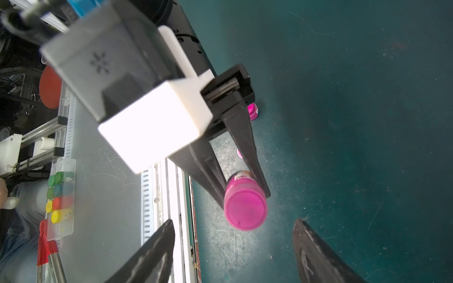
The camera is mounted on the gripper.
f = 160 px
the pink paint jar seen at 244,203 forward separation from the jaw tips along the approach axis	0.018 m.
